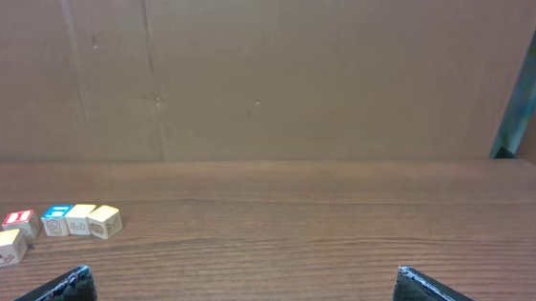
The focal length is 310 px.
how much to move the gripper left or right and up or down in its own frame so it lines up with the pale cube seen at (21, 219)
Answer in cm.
29.1 cm to the left, 15.4 cm down

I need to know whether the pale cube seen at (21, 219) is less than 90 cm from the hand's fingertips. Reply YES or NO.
YES

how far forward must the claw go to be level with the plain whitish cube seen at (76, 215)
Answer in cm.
approx. 27.4 cm

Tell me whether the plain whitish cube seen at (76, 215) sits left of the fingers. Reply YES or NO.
YES

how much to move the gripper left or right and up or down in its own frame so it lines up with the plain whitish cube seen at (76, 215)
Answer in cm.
22.2 cm to the left, 15.4 cm down

